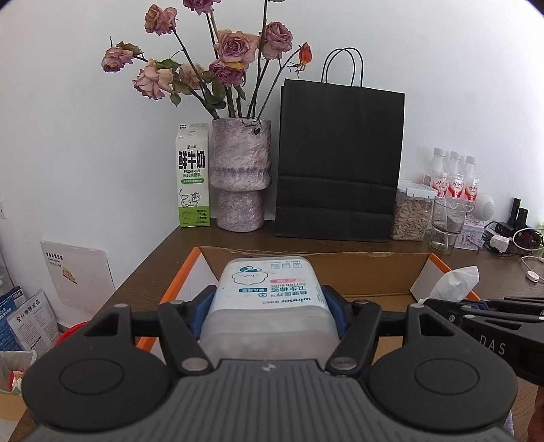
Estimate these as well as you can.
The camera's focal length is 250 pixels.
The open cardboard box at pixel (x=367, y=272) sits 0.329 m from the camera.
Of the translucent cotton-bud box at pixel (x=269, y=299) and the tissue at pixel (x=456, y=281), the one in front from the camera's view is the translucent cotton-bud box.
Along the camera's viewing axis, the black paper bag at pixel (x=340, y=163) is 0.491 m out.
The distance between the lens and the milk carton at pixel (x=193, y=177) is 0.534 m.
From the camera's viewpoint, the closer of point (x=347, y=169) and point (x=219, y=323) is point (x=219, y=323).
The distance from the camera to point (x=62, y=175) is 0.653 m.
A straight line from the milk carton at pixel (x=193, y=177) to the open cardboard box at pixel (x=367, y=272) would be 0.404 m long.
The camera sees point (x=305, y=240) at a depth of 0.534 m.
